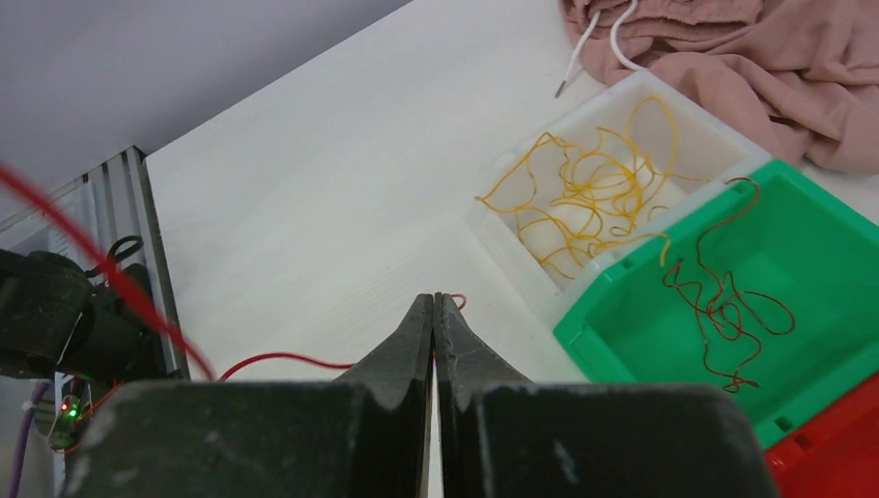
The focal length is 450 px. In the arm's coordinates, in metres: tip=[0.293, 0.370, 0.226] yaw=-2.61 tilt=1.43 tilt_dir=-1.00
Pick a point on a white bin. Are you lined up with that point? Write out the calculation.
White bin: at (718, 156)
Where the gripper would land if lowered vertically: (500, 417)
Offset right in the image ≈ 0.173 m
Offset up in the image ≈ 0.156 m
Image right, in the arm's axes = (cos(yaw), sin(yaw)) = (cos(-2.61), sin(-2.61)) = (-0.862, -0.507)
Image up, in the arm's axes = (-sin(yaw), cos(yaw)) = (0.507, -0.862)
Move = offset right × image right + offset up × image up = 0.173 × (-0.862, -0.507) + 0.156 × (0.507, -0.862) = (-0.070, -0.222) m
Target = tip + move = (0.293, 0.370) + (-0.070, -0.222) = (0.223, 0.148) m
Length of the move = √((-0.070)² + (-0.222)²) = 0.233 m
Lined up (within 0.02 m)? 0.233 ≥ 0.02, so no
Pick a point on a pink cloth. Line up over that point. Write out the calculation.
Pink cloth: at (783, 75)
Where the gripper would land if lowered vertically: (500, 417)
Offset right in the image ≈ 0.262 m
Offset up in the image ≈ 0.259 m
Image right, in the arm's axes = (cos(yaw), sin(yaw)) = (cos(-2.61), sin(-2.61)) = (-0.862, -0.507)
Image up, in the arm's axes = (-sin(yaw), cos(yaw)) = (0.507, -0.862)
Move = offset right × image right + offset up × image up = 0.262 × (-0.862, -0.507) + 0.259 × (0.507, -0.862) = (-0.095, -0.356) m
Target = tip + move = (0.293, 0.370) + (-0.095, -0.356) = (0.198, 0.014) m
Length of the move = √((-0.095)² + (-0.356)²) = 0.368 m
Lined up already (within 0.02 m)? 0.368 ≥ 0.02, so no
